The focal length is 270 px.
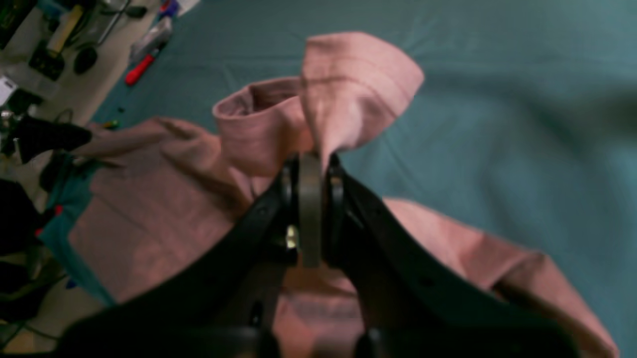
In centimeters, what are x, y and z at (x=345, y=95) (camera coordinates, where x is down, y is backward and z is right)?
(-3.2, -10.5, 1.0)

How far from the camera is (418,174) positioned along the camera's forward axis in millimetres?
237

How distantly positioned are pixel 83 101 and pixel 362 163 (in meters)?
0.729

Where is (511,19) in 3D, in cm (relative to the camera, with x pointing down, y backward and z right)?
(-14.2, -24.0, 17.0)

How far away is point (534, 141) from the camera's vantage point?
205 millimetres

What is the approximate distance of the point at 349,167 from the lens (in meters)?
0.269

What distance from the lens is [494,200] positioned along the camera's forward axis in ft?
0.675

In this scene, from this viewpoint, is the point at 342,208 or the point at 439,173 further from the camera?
the point at 439,173

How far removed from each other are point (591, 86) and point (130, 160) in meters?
0.567

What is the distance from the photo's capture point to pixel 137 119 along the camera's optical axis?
1.600 feet

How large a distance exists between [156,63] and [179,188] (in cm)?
30.5

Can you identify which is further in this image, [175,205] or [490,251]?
[175,205]

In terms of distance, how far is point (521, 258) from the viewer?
180 millimetres

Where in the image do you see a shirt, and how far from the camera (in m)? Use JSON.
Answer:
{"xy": [349, 94], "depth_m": 0.105}

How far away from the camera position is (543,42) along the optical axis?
0.728ft

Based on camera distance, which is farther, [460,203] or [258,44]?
[258,44]

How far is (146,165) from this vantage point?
424 mm

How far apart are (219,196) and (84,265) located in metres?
0.287
